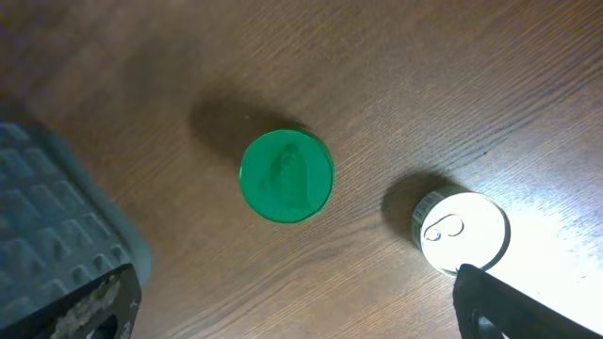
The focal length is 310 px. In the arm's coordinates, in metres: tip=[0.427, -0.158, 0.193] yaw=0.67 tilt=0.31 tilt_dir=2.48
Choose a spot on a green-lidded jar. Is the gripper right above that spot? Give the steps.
Green-lidded jar: at (285, 176)
Spot straight below the gripper: (312, 197)
Error right in the image ≈ -0.018 m
Error up in the image ≈ 0.014 m
Image right, in the arm's axes = (cos(yaw), sin(yaw)) = (cos(0.67), sin(0.67)) = (0.784, 0.621)
Image up, in the arm's axes = (-sin(yaw), cos(yaw)) = (-0.621, 0.784)
Move = error right × image right + error up × image up = -0.018 × (0.784, 0.621) + 0.014 × (-0.621, 0.784) = (-0.023, 0.000) m
New position = tip + move = (0.427, -0.158) + (-0.023, 0.000) = (0.404, -0.158) m
Distance to move = √((-0.023)² + 0.000²) = 0.023 m
Lined up (within 0.02 m)? 0.023 ≥ 0.02, so no
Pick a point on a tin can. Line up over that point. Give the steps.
Tin can: at (461, 231)
Spot straight below the gripper: (312, 197)
Error right in the image ≈ 0.126 m
Error up in the image ≈ -0.040 m
Image right, in the arm's axes = (cos(yaw), sin(yaw)) = (cos(0.67), sin(0.67)) = (0.784, 0.621)
Image up, in the arm's axes = (-sin(yaw), cos(yaw)) = (-0.621, 0.784)
Move = error right × image right + error up × image up = 0.126 × (0.784, 0.621) + (-0.040) × (-0.621, 0.784) = (0.124, 0.047) m
New position = tip + move = (0.427, -0.158) + (0.124, 0.047) = (0.551, -0.111) m
Distance to move = √(0.124² + 0.047²) = 0.133 m
Lined up before the move (within 0.02 m)? 0.133 ≥ 0.02, so no
